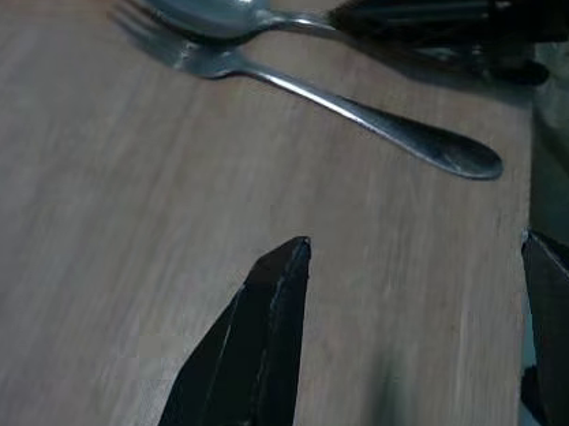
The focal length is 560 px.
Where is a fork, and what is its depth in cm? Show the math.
Pixel: (213, 60)
Opposite edges: (116, 23), (501, 168)
Span in the image = √((501 − 116)² + (168 − 23)²) = 411 px
Real span ≈ 17.0 cm
Depth = focal length × real span ÷ span in the image = 560 × 17.0 ÷ 411 = 23.2 cm
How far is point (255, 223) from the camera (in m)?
0.20
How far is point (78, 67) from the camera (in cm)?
22.3
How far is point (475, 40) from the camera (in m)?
0.22
